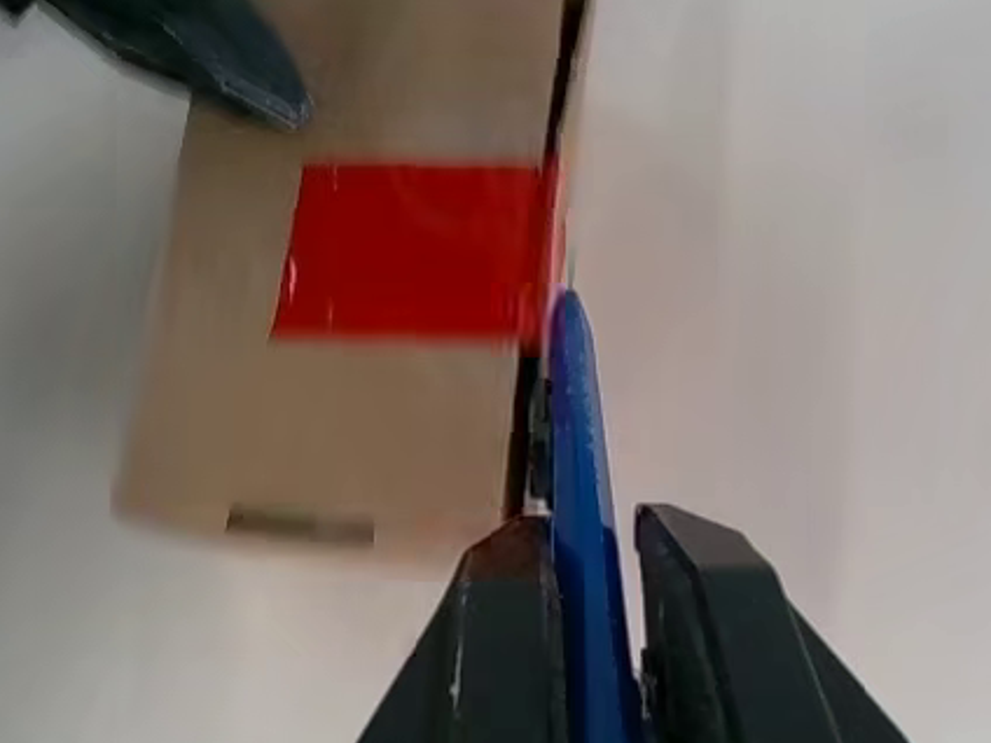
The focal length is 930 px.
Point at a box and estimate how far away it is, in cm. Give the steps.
Position in the image: (361, 265)
Endpoints: (173, 213), (554, 277)
Size in pixels = sqrt((554 - 173)**2 + (277 - 213)**2) = 386 px
True size ~ 7.8 cm
Distance from the camera = focal length * true size / size in pixels = 930 * 7.8 / 386 = 18.8 cm
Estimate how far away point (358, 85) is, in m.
0.185
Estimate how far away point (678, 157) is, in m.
0.257
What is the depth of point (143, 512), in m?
0.170
